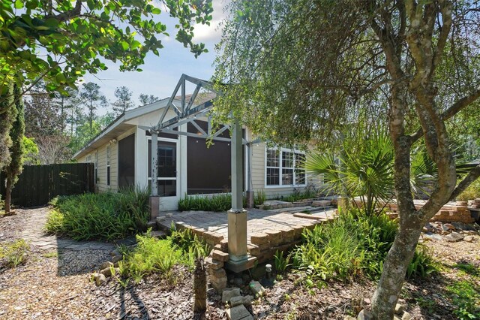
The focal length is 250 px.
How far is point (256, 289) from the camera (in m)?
2.930
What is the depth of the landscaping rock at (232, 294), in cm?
277.7
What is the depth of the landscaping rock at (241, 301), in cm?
262.3
